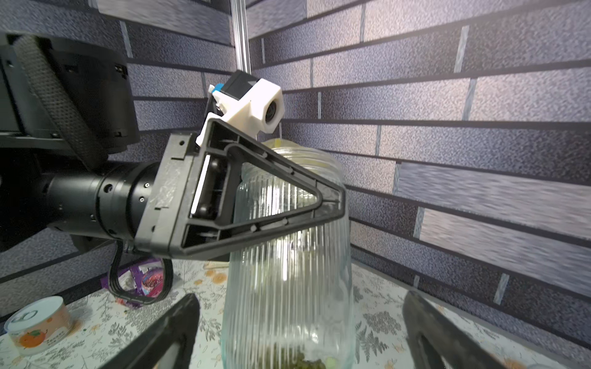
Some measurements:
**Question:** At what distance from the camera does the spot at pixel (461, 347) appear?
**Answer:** Roughly 0.065 meters.

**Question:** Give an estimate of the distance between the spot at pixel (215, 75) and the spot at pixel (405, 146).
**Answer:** Around 0.633 meters, point to point.

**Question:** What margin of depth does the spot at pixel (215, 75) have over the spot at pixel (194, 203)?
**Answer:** The spot at pixel (215, 75) is 0.610 meters farther back.

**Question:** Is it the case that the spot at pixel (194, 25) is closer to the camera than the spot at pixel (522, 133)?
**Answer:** no

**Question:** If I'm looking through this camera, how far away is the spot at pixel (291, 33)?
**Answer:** About 0.620 meters from the camera.

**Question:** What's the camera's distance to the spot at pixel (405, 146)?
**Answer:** Depth: 0.500 meters.

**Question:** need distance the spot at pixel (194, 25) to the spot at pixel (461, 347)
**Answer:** It comes to 0.836 meters.

